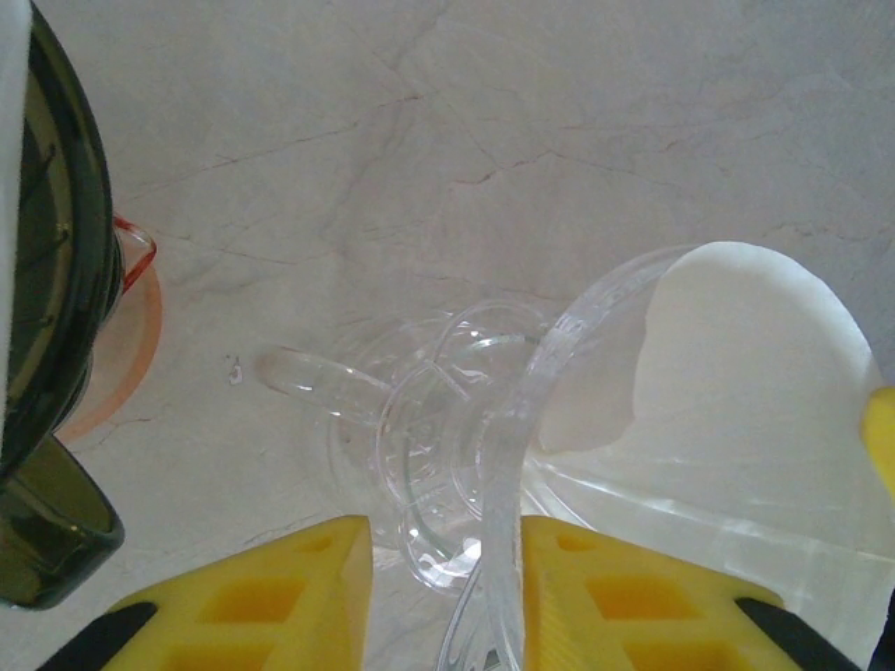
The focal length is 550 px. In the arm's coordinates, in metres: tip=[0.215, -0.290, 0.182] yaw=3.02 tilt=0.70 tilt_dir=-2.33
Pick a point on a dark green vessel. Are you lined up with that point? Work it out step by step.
Dark green vessel: pixel (44, 351)
Going straight down, the gripper lands at: (274, 450)
Error right in the image ≈ -0.057 m
Error up in the image ≈ 0.031 m
Image right, in the arm's axes = (cos(yaw), sin(yaw)) = (cos(3.02), sin(3.02)) = (-0.993, 0.121)
Image up, in the arm's axes = (-sin(yaw), cos(yaw)) = (-0.121, -0.993)
Move = error right × image right + error up × image up = -0.057 × (-0.993, 0.121) + 0.031 × (-0.121, -0.993) = (0.053, -0.038) m
New position = tip + move = (0.215, -0.290) + (0.053, -0.038) = (0.268, -0.328) m
Distance to move = √(0.053² + (-0.038)²) = 0.065 m
Lined up (within 0.02 m)? 0.065 ≥ 0.02, so no
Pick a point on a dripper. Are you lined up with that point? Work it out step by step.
Dripper: pixel (456, 428)
Going straight down, the gripper lands at: (274, 450)
Error right in the image ≈ 0.089 m
Error up in the image ≈ 0.006 m
Image right, in the arm's axes = (cos(yaw), sin(yaw)) = (cos(3.02), sin(3.02)) = (-0.993, 0.121)
Image up, in the arm's axes = (-sin(yaw), cos(yaw)) = (-0.121, -0.993)
Move = error right × image right + error up × image up = 0.089 × (-0.993, 0.121) + 0.006 × (-0.121, -0.993) = (-0.089, 0.005) m
New position = tip + move = (0.215, -0.290) + (-0.089, 0.005) = (0.126, -0.285) m
Distance to move = √((-0.089)² + 0.005²) = 0.089 m
Lined up (within 0.02 m)? 0.089 ≥ 0.02, so no
